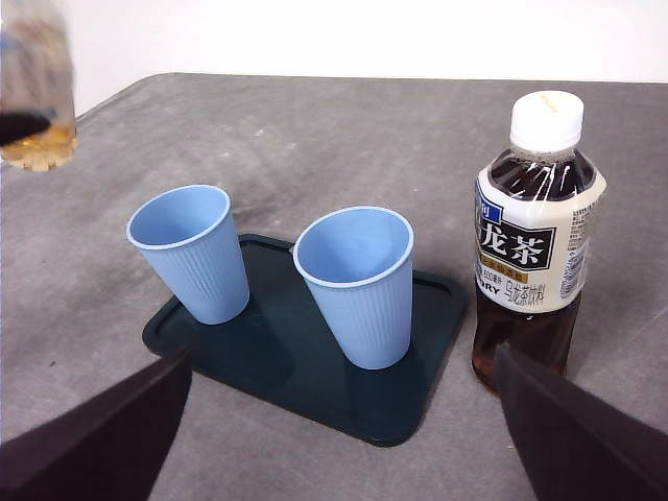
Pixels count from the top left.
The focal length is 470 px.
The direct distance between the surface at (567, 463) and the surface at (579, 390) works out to 0.015 meters.
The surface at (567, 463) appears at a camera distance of 0.089 meters.
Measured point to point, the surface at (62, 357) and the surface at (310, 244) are 0.274 meters apart.
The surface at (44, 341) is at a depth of 0.453 meters.
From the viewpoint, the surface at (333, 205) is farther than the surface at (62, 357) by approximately 0.101 meters.
